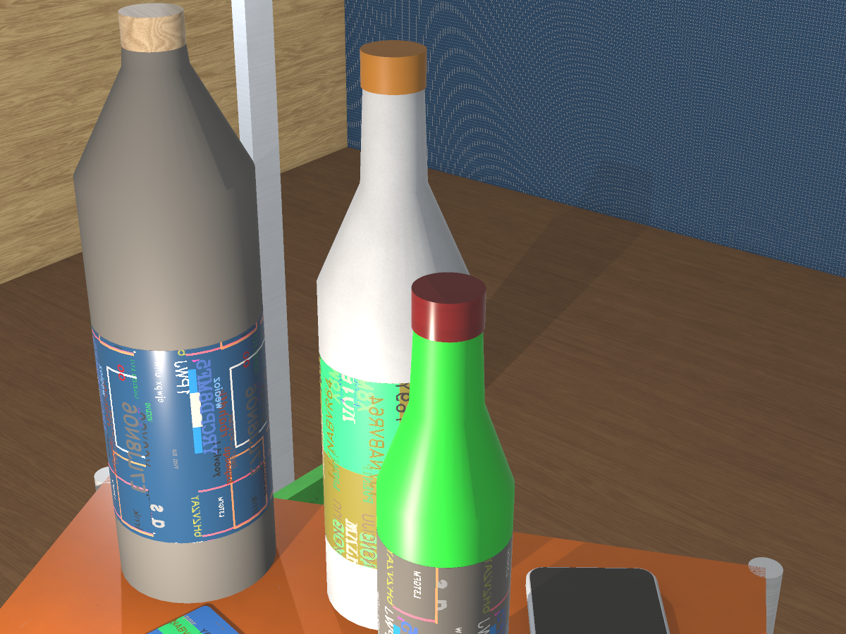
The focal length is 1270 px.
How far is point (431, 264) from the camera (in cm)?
59.2
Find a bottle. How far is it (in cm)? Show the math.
Pixel: (177, 322)
Edge pixels: (90, 308), (261, 297)
Size in pixels = sqrt((261 - 90)^2 + (308 - 297)^2) = 171 px
Physical size ≈ 8.5 cm
Depth = focal length * physical size / size in pixels = 1270 * 8.5 / 171 = 63.1 cm
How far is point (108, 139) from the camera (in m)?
0.59
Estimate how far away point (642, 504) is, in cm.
286.9
